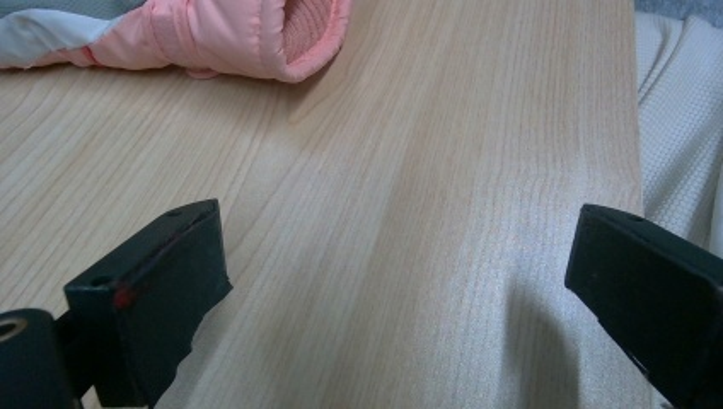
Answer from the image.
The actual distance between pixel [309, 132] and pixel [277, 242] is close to 5 cm.
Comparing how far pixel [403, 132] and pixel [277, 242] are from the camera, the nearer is pixel [277, 242].
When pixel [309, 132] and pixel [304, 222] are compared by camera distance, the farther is pixel [309, 132].
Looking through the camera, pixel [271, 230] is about 12 cm away.
